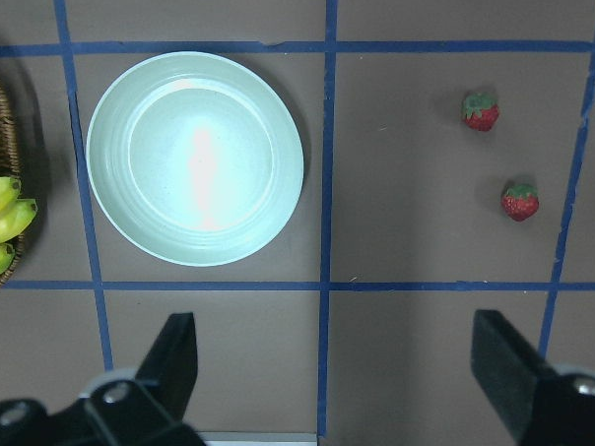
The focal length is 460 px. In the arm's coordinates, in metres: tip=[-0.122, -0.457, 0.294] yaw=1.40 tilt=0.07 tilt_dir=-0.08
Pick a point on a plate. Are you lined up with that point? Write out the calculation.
Plate: at (195, 156)
Spot straight below the gripper: (317, 164)
Offset right in the image: about -0.114 m
Offset up in the image: about 0.011 m
Image right, in the arm's axes = (cos(yaw), sin(yaw)) = (cos(1.40), sin(1.40)) = (0.170, 0.985)
Image up, in the arm's axes = (-sin(yaw), cos(yaw)) = (-0.985, 0.170)
Move = offset right * image right + offset up * image up = -0.114 * (0.170, 0.985) + 0.011 * (-0.985, 0.170) = (-0.030, -0.110) m
New position = tip + move = (-0.122, -0.457) + (-0.030, -0.110) = (-0.152, -0.567) m
Length of the move = sqrt((-0.030)^2 + (-0.110)^2) = 0.114 m
Lined up (within 0.02 m)? 0.114 >= 0.02, so no
